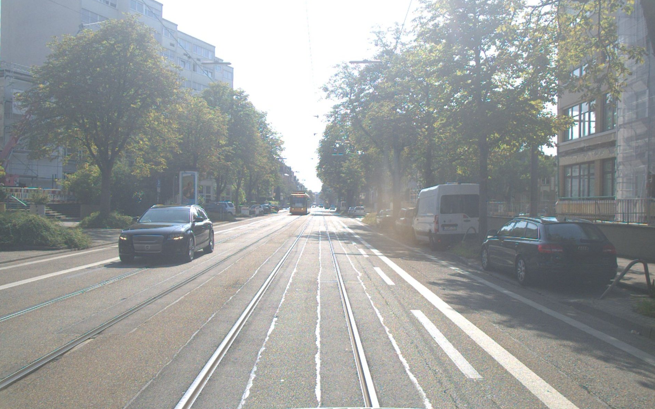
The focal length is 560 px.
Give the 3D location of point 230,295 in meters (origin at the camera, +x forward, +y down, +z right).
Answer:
(9.22, 1.43, -1.61)

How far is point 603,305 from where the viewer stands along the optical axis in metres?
8.92

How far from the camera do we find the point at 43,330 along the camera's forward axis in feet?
21.4

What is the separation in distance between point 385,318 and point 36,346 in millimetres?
4113

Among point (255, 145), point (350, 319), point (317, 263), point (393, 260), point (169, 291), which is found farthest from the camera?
point (255, 145)

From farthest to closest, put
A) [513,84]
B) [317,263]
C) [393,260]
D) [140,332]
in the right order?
[513,84]
[393,260]
[317,263]
[140,332]

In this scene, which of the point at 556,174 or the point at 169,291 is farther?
the point at 556,174

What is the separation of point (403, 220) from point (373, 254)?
540 inches

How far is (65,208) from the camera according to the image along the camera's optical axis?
1781 inches

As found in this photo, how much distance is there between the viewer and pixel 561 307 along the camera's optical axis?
30.1 ft

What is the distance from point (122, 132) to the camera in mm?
28454

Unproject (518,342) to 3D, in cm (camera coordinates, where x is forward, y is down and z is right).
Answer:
(631, 150, 217)

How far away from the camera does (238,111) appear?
5983cm

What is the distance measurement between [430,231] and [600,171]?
20287mm

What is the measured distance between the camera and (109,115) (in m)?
27.2

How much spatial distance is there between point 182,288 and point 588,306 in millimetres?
6989

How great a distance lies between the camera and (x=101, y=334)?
6397 millimetres

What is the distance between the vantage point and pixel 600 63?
11.3 m

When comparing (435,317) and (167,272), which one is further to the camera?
(167,272)

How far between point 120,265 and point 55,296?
4.79 metres

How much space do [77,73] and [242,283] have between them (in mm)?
21108

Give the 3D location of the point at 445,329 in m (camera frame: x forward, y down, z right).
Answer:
(7.01, 1.50, 1.49)

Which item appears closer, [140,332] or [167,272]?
[140,332]
